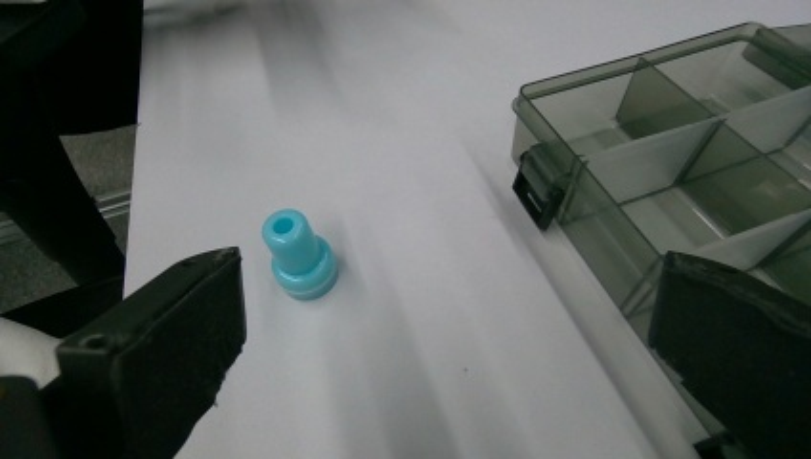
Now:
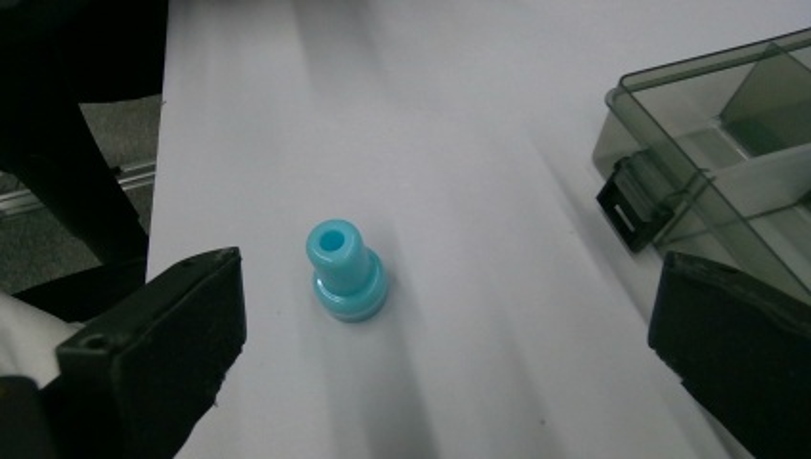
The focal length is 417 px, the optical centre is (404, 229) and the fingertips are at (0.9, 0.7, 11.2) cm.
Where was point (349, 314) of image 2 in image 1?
[302, 291]
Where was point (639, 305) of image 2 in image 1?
[548, 274]
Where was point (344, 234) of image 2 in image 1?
[293, 220]
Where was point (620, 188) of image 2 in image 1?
[526, 176]
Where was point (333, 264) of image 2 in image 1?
[285, 245]
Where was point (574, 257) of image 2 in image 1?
[495, 237]
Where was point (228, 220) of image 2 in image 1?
[201, 225]
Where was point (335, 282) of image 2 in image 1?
[288, 262]
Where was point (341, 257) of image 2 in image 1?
[291, 238]
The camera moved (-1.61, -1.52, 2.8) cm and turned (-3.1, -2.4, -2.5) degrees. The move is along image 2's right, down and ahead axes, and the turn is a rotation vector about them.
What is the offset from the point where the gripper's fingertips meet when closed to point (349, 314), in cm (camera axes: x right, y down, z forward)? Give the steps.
Same point in image 1: (302, 291)
Lens distortion: small
Without the rotation = (302, 291) rotated by (3.1, 2.4, 2.5) degrees = (319, 264)
Disparity in y = 264 − 314 = -50 px
Pixels from centre = 264 − 229 = 35 px
Depth = (focal length × move down − pixels from centre × move ahead) / disparity = (417 × (-1.52) − 35 × 2.8) / (-50) = (-633.84 − 98) / (-50) = -731.84 / (-50) = 14.6 cm
Right of the camera = (x − centre x) × depth / focal length = (349 − 404) × 14.6 / 417 = -1.9 cm
Down from the camera = (y − centre y) × depth / focal length = (314 − 229) × 14.6 / 417 = 3.0 cm
From the fingertips = (right, down, depth) − fingertips = (-1.9, 3.0, 14.6) − (0.9, 0.7, 11.2) = (-2.8, 2.3, 3.4) cm
Is that point where the fingertips would close? no
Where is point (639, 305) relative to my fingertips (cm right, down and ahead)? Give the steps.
Same point in image 1: (548, 274)
Lens distortion: small
Without the rotation = (548, 274) rotated by (3.1, 2.4, 2.5) degrees = (565, 258)
Disparity in x = 565 − 639 = -74 px
Pixels from centre = 565 − 404 = 161 px
Depth = (focal length × move right − pixels from centre × move ahead) / disparity = (417 × (-1.61) − 161 × 2.8) / (-74) = (-671.37 − 450.8) / (-74) = -1122.17 / (-74) = 15.2 cm
Right of the camera = (x − centre x) × depth / focal length = (639 − 404) × 15.2 / 417 = 8.6 cm
Down from the camera = (y − centre y) × depth / focal length = (305 − 229) × 15.2 / 417 = 2.8 cm
From the fingertips = (right, down, depth) − fingertips = (8.6, 2.8, 15.2) − (0.9, 0.7, 11.2) = (7.7, 2.1, 4.0) cm
Is that point where the fingertips would close? no
